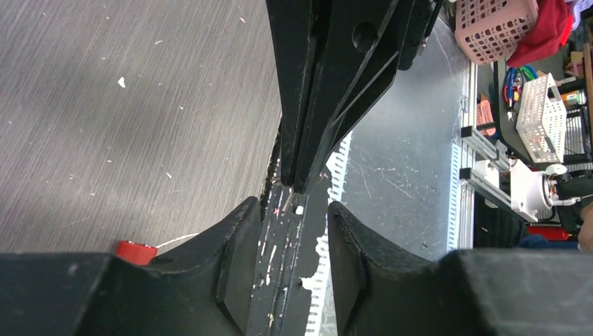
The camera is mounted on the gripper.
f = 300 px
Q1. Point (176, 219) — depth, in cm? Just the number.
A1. 32.4

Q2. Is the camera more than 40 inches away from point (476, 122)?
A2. nope

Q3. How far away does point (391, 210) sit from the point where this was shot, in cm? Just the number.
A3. 54.9

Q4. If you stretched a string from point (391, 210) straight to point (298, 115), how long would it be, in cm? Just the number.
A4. 46.8

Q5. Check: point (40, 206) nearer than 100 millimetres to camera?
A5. nope

